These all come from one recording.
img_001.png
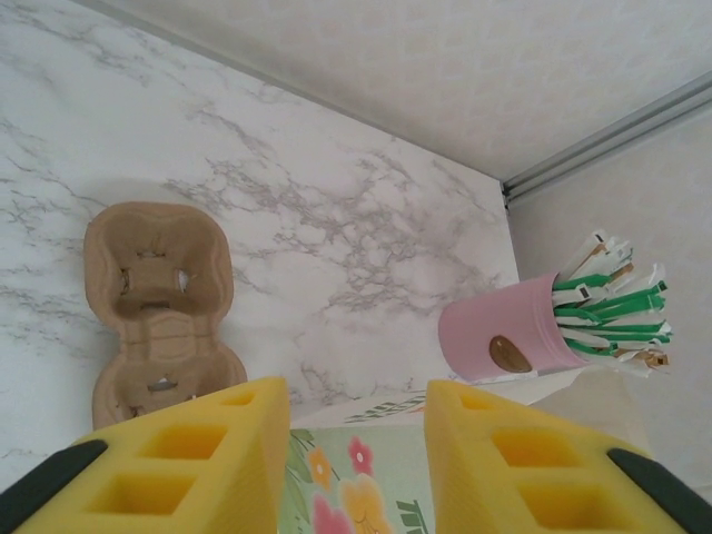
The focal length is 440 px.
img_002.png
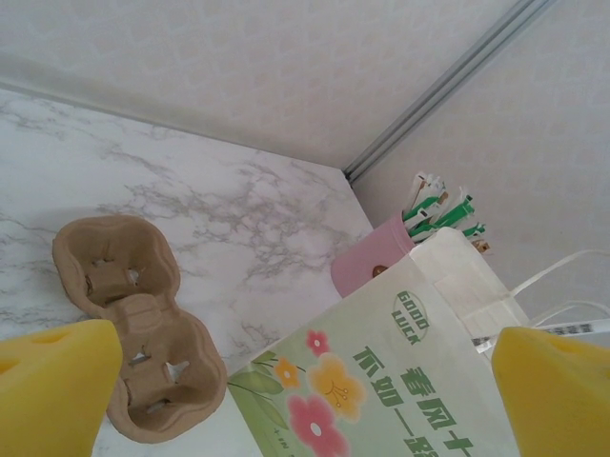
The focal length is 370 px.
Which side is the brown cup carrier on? Left.
